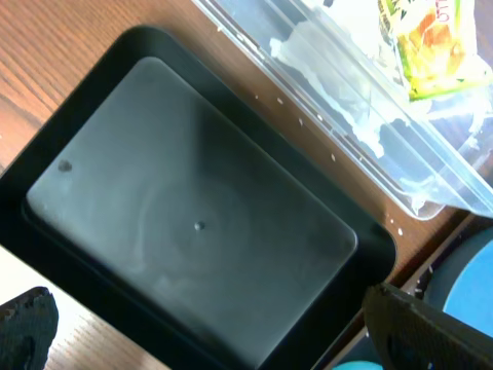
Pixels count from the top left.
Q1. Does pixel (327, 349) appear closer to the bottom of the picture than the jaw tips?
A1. Yes.

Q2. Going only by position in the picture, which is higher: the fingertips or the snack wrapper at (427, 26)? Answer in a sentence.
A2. In the picture, the snack wrapper at (427, 26) appears higher than the fingertips.

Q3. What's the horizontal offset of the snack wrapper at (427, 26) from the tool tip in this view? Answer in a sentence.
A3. Lining my fingers up with the snack wrapper at (427, 26) takes a sideways move of 0.158 m right.

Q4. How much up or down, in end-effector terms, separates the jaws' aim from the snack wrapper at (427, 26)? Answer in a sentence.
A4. The gripper's vertical error to the snack wrapper at (427, 26), expressed in its own frame, is 0.071 m up.

